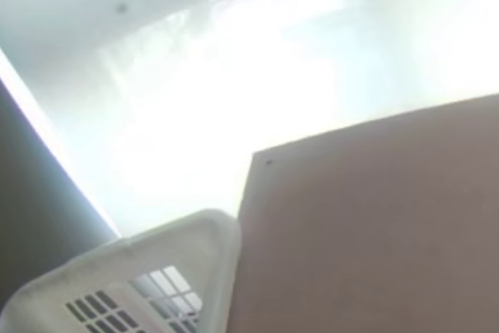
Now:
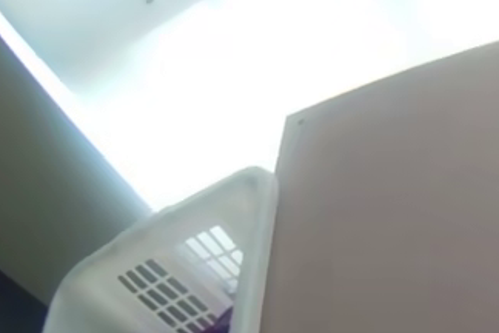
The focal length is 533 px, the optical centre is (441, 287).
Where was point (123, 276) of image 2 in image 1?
[72, 304]
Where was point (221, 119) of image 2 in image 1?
[185, 141]
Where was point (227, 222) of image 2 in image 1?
[182, 263]
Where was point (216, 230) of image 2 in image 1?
[170, 270]
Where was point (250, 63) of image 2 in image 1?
[221, 87]
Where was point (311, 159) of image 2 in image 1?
[279, 199]
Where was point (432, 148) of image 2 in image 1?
[410, 211]
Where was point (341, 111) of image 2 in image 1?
[314, 155]
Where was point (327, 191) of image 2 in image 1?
[294, 247]
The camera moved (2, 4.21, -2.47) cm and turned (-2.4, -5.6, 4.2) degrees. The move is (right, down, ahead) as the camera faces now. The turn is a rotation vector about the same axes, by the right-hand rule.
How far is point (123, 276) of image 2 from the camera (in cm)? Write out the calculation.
Same point in image 1: (72, 304)
Lens distortion: too large to triangulate
Estimated depth ≈ 60.1 cm
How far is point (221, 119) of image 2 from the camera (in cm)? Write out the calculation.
Same point in image 1: (185, 141)
Lens distortion: too large to triangulate
Estimated depth ≈ 72.4 cm
